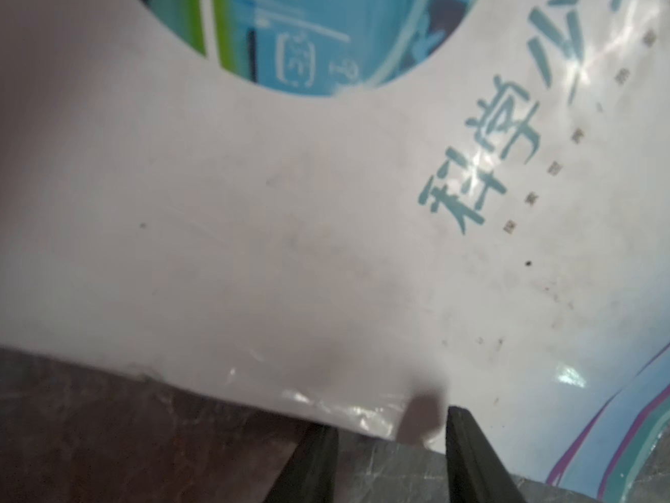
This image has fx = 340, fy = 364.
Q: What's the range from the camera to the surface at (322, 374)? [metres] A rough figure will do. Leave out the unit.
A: 0.10
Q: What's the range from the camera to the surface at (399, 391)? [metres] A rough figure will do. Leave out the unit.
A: 0.10
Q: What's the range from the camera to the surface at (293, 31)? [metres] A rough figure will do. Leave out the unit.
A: 0.06
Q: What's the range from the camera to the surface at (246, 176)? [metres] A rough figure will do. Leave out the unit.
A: 0.07
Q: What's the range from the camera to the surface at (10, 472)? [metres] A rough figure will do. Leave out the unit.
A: 0.09
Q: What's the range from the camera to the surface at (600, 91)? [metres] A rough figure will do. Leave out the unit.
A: 0.06
